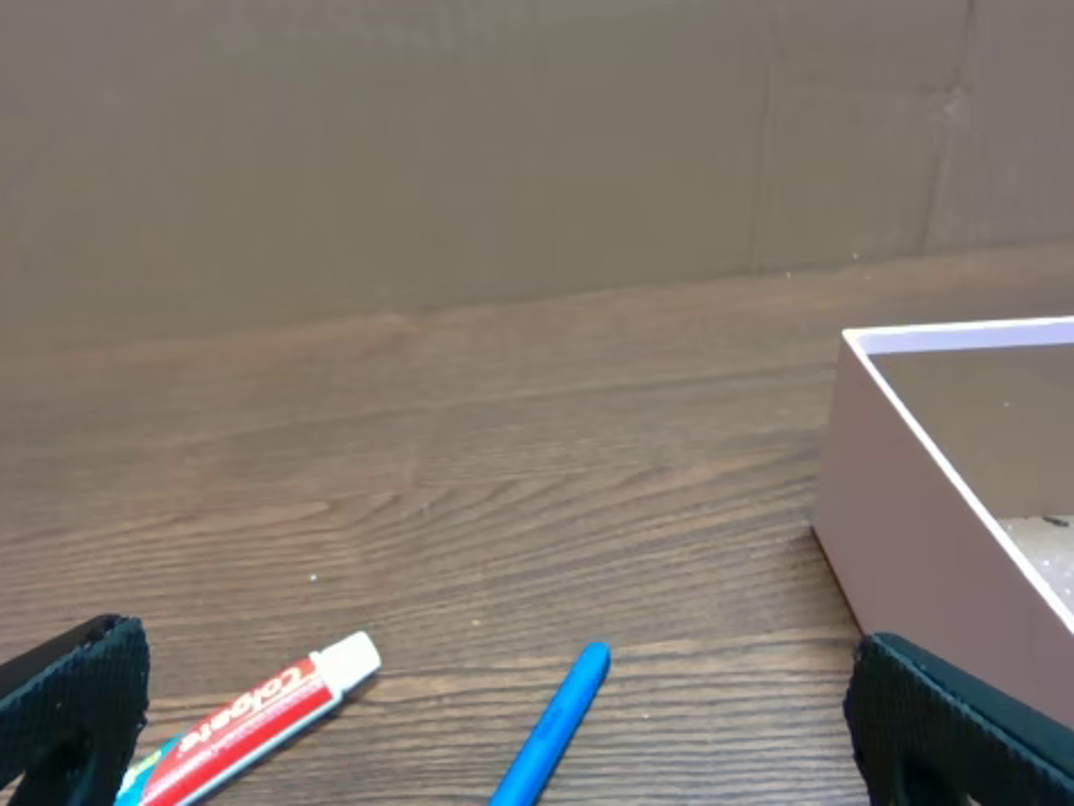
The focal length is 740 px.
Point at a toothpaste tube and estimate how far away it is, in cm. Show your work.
Pixel: (198, 761)
Opposite edges: (231, 703), (265, 754)
Size in the image = √((265 - 231)² + (754 - 703)²) = 61 px
Actual size ≈ 2.2 cm
Depth = focal length · actual size / size in the image = 740 · 2.2 / 61 = 26.7 cm
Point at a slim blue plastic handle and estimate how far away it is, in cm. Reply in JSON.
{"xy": [546, 745], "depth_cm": 25.2}
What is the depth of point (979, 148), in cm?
56.9
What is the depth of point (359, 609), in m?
0.33
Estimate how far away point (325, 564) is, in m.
0.36
